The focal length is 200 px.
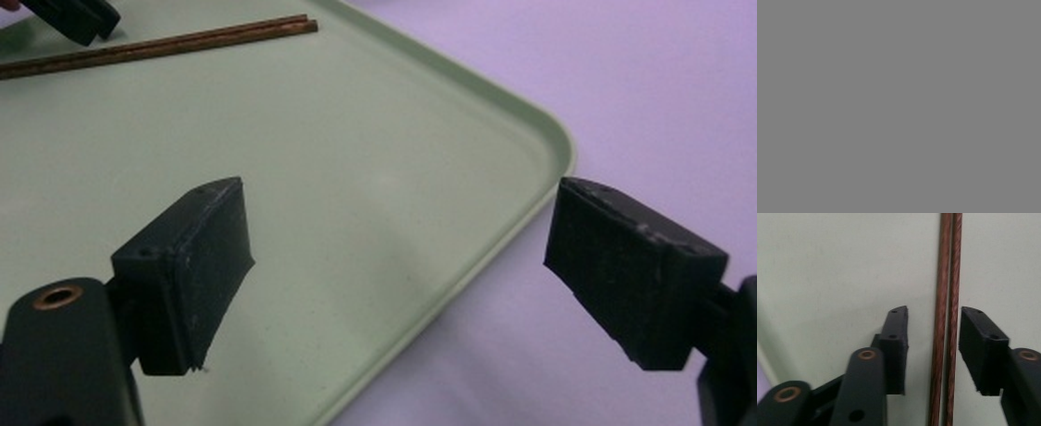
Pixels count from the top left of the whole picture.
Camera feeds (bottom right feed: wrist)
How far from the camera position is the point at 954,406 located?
0.11 metres

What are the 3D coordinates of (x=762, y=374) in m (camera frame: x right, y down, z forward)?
(-0.060, 0.024, 0.092)

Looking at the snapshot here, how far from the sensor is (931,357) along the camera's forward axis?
0.11 meters

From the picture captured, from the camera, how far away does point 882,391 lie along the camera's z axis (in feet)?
0.18

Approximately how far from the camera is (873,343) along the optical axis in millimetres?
91

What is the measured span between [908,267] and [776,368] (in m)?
0.09

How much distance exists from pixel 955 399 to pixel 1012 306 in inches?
3.28

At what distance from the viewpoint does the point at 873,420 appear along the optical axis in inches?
1.84

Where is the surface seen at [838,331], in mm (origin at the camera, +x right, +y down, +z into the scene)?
(-29, 6, 100)

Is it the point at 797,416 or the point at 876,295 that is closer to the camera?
the point at 797,416

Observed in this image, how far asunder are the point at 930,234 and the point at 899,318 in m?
0.08

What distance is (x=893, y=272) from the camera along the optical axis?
117 mm

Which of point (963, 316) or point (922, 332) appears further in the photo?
point (922, 332)

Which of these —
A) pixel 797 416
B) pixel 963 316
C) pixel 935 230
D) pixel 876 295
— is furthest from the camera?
pixel 935 230

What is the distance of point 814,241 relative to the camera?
0.11 meters

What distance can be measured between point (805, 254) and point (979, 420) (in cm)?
13.1

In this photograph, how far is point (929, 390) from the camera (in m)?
0.11
